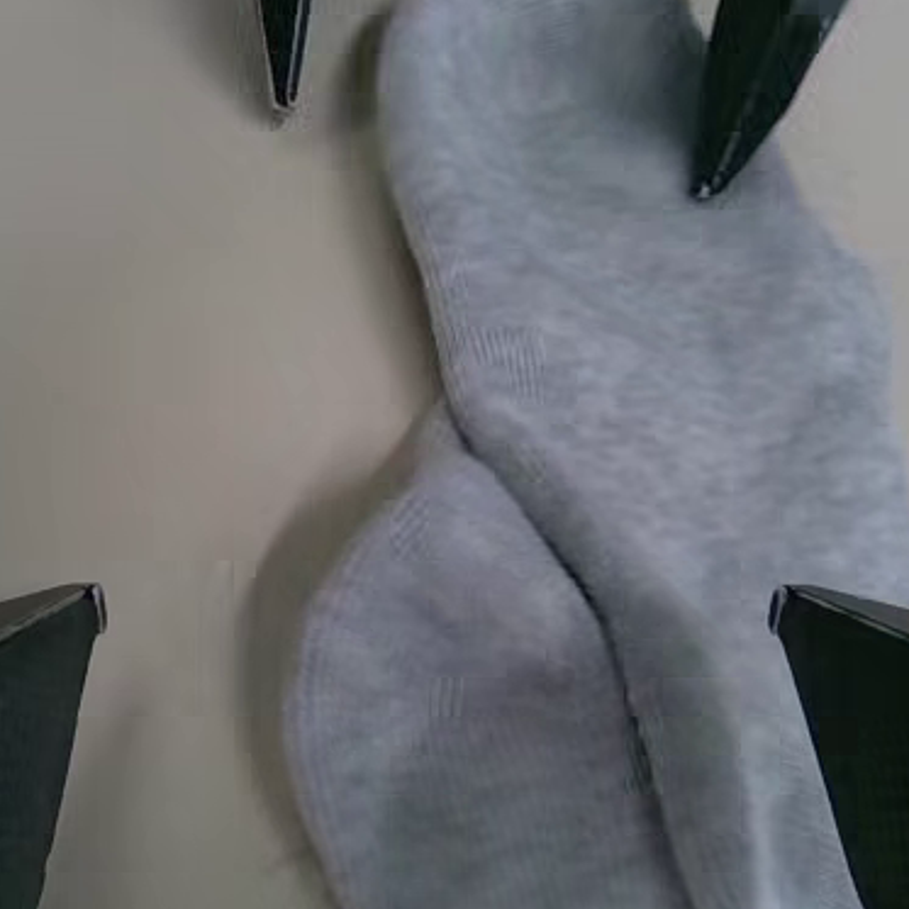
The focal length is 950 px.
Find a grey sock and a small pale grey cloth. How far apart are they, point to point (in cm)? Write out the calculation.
Grey sock: pixel (469, 776), depth ≈ 11.1 cm
Small pale grey cloth: pixel (664, 364), depth ≈ 15.3 cm
Offset in the image plane ≈ 6.6 cm
Depth offset = 15.3 - 11.1 = 4.2 cm
Straight-line distance = √(offset in the image plane² + depth offset²) = √(6.6² + 4.2²) = 7.8 cm
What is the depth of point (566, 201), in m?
0.161
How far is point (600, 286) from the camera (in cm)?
15.6
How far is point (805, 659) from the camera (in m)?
0.095
